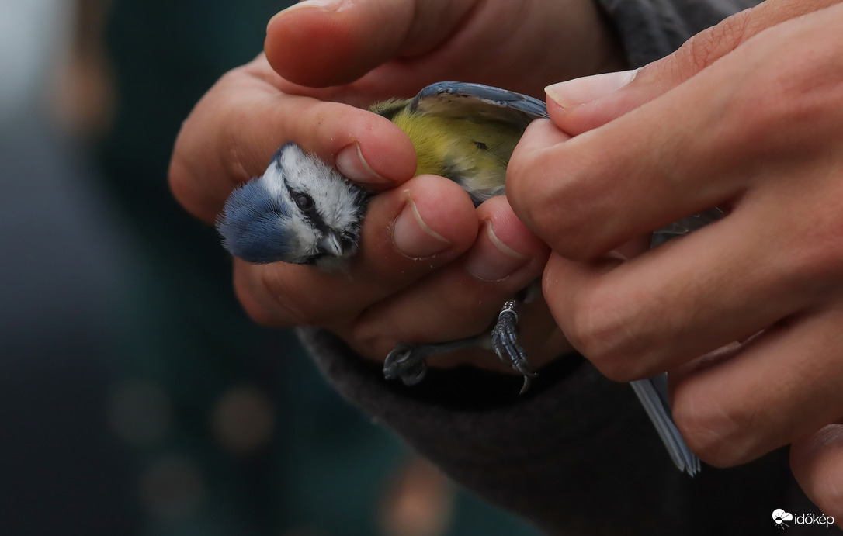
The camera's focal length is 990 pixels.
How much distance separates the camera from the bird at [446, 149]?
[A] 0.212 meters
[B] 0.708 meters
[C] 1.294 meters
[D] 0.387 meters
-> A
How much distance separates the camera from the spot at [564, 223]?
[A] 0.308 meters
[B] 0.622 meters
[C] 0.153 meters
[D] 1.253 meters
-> C
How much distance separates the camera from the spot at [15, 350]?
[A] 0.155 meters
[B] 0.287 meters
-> B
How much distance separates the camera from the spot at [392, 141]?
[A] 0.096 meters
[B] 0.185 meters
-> B
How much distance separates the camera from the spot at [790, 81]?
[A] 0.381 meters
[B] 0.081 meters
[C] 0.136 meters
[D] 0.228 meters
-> C
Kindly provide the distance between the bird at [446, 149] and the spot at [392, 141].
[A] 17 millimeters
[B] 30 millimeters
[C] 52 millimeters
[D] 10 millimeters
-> B
